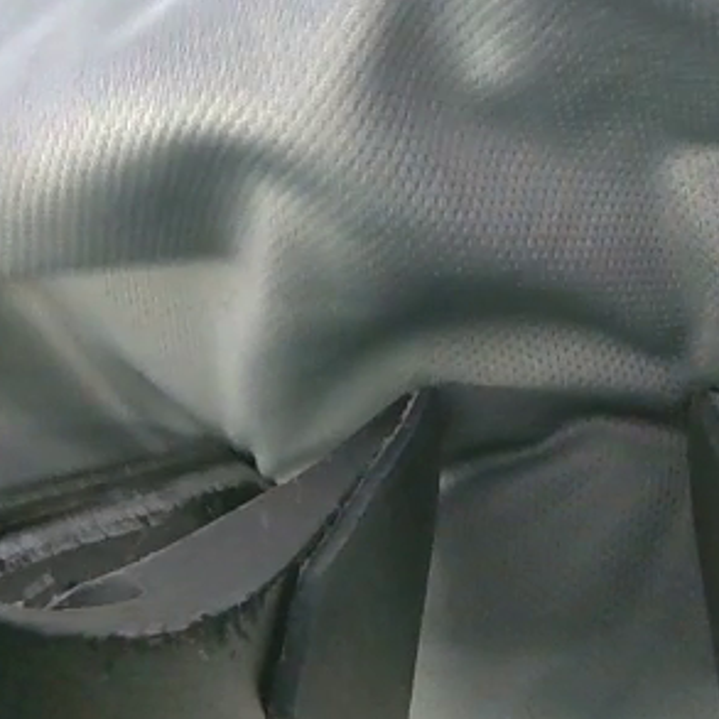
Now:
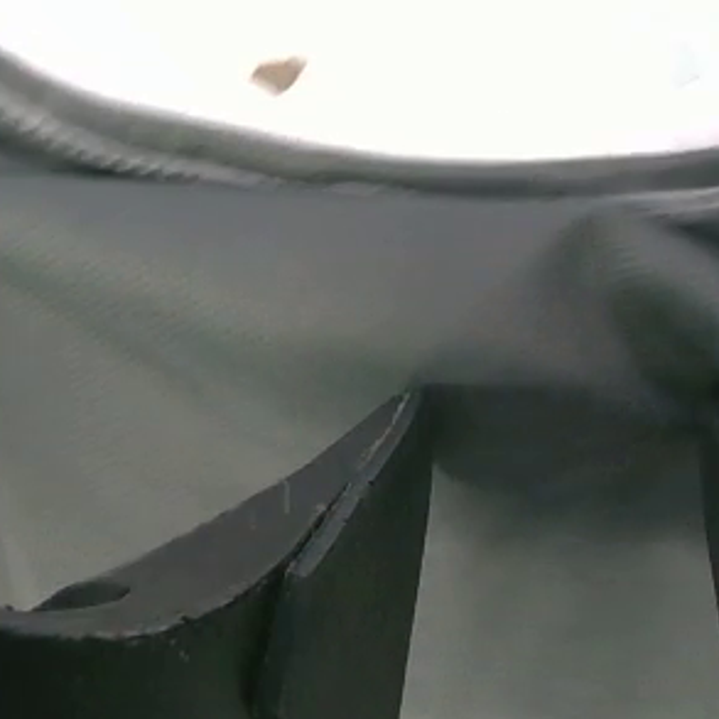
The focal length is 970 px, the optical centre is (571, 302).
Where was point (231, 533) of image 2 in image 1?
on the gripper
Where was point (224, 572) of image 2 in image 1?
on the gripper
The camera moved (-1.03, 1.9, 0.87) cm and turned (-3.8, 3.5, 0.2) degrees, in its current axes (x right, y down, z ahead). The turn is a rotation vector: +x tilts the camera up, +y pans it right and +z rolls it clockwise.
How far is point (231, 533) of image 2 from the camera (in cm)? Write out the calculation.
In image 1: it moves with the camera, so can't triangulate
Estimated depth ≈ 9.0 cm
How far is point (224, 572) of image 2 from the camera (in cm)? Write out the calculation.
In image 1: it moves with the camera, so can't triangulate
Estimated depth ≈ 7.9 cm
